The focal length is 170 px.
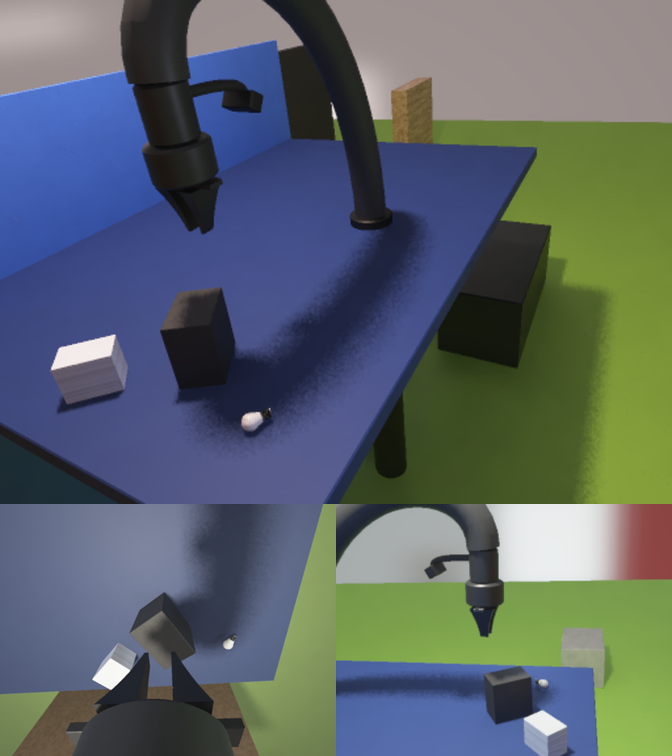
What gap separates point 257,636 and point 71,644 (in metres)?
0.403

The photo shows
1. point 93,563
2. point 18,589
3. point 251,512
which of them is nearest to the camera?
point 251,512

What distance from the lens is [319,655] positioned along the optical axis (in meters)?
1.296

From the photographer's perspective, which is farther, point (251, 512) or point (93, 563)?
point (93, 563)

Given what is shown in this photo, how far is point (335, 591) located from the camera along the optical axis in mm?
1060

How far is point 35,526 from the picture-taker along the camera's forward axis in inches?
10.57

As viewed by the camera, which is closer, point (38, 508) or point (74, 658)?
point (38, 508)

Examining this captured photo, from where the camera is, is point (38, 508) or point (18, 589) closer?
point (38, 508)

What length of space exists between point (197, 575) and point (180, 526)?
81 mm

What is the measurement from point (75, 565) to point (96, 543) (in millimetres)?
55

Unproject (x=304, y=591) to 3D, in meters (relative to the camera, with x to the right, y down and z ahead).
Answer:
(0.863, -0.247, 1.064)

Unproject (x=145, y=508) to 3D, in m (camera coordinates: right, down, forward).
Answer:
(-0.035, -0.183, 0.255)

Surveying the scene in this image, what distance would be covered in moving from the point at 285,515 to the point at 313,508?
40 millimetres

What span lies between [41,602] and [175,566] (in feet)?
0.881

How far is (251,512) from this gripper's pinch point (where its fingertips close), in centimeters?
26.4

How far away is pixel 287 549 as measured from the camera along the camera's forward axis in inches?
10.94

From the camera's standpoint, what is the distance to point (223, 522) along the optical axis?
262 millimetres

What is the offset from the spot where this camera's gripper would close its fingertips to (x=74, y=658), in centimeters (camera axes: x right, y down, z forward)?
(-21.0, 4.0, 23.7)

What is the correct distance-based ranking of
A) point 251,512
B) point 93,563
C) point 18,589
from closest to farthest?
point 251,512, point 93,563, point 18,589

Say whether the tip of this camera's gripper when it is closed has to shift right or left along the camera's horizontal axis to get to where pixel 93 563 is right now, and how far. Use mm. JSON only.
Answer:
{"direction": "left", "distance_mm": 122}

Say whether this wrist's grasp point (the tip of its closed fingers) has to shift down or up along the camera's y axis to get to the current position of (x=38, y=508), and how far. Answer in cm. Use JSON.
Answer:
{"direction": "up", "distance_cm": 21.2}

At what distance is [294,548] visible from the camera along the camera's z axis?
0.277m

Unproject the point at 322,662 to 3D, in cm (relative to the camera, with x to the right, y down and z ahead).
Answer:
(121.0, 25.4, 132.4)

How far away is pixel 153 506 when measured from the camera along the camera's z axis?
0.832 ft

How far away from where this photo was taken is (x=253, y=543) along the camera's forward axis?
274mm

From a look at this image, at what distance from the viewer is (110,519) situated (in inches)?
10.33

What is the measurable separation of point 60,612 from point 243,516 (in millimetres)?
369
